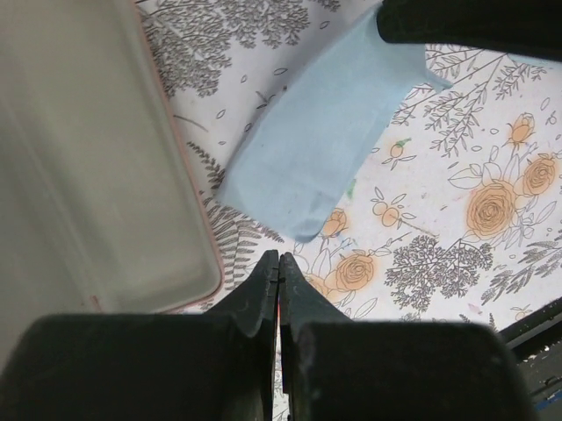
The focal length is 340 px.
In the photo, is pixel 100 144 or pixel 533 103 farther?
pixel 533 103

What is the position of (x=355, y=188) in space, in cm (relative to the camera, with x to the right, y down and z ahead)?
(4.4, -1.5, 20.7)

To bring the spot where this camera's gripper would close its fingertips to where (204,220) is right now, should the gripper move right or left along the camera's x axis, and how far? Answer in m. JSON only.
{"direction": "left", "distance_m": 0.042}

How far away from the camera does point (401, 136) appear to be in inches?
8.04

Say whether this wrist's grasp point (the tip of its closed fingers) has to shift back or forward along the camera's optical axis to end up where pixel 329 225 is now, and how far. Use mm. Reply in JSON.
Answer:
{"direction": "forward", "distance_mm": 62}

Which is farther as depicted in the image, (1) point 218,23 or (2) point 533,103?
(2) point 533,103

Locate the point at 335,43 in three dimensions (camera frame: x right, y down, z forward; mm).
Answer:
(24, -77, 154)

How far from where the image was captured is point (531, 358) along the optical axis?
0.957 ft

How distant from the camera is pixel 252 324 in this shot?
2.77 inches

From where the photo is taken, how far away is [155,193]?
18.2 centimetres

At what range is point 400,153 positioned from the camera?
207 mm

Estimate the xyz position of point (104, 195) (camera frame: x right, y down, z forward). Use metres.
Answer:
(-0.092, -0.010, 0.176)

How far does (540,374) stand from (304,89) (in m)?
0.326

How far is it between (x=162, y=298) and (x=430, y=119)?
0.192 m

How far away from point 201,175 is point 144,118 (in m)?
0.040

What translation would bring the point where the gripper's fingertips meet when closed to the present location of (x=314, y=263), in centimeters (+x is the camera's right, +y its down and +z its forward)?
(2.2, 1.2, 6.7)

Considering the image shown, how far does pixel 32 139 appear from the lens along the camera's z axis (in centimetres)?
16.2

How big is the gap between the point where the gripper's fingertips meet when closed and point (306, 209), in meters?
0.057

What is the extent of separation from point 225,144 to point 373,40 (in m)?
0.087

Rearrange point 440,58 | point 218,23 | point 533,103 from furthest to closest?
point 533,103 → point 440,58 → point 218,23

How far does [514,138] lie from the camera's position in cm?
22.3

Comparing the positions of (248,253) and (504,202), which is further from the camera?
(504,202)

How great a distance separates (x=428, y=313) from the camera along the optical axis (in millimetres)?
250

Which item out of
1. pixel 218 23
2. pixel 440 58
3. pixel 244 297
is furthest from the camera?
pixel 440 58

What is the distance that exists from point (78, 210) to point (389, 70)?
17.1cm

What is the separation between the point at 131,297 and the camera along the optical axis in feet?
0.642
